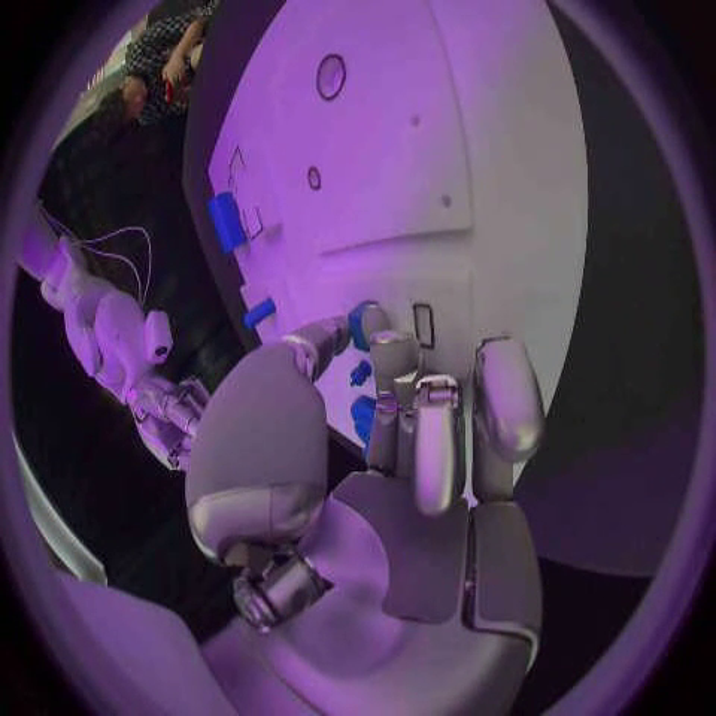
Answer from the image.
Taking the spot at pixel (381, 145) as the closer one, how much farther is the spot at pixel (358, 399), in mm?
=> 134 mm
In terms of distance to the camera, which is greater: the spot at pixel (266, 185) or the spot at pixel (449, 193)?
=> the spot at pixel (266, 185)
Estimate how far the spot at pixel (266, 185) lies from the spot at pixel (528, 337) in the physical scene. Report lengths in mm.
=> 212 mm
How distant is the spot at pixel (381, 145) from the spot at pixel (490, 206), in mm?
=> 58 mm
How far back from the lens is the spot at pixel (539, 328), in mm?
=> 76 mm
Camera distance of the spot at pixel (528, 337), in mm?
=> 81 mm
